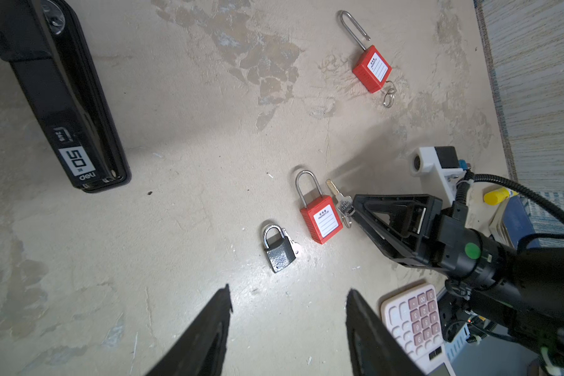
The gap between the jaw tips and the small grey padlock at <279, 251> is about 15.6 cm.
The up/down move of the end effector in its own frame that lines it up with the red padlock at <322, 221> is 7.1 cm down.
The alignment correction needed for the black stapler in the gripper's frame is 15.4 cm to the left and 7.1 cm up.
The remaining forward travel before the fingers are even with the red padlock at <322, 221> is 15.2 cm.
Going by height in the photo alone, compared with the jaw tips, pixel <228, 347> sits lower.
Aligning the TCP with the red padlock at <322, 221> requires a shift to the right.
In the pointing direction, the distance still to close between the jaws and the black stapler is 9.6 cm.
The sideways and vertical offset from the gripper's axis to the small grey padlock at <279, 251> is 0.9 cm to the left and 9.1 cm down.
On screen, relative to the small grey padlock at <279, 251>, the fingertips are lower.
